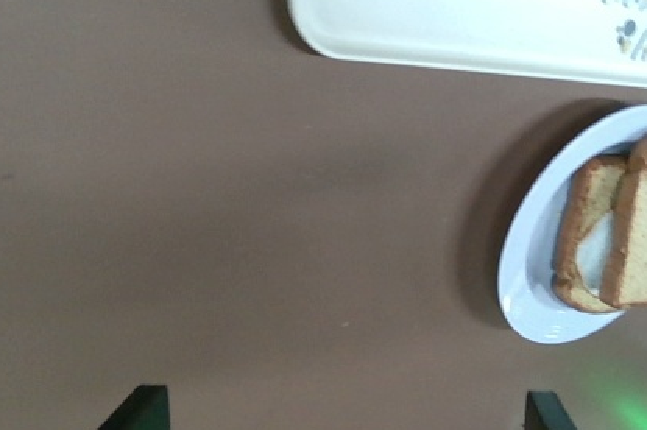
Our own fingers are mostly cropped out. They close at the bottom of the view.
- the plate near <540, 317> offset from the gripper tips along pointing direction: 13.5 inches
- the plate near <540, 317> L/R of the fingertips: Right
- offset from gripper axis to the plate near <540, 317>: Right 5.5 inches and down 2.8 inches
